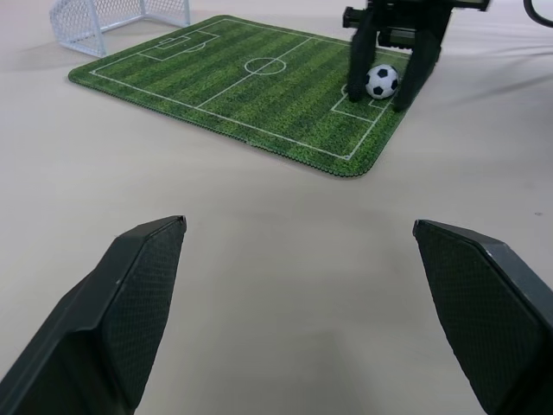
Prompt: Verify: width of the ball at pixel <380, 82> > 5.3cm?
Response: No.

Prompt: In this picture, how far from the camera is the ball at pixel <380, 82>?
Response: Approx. 0.23m.

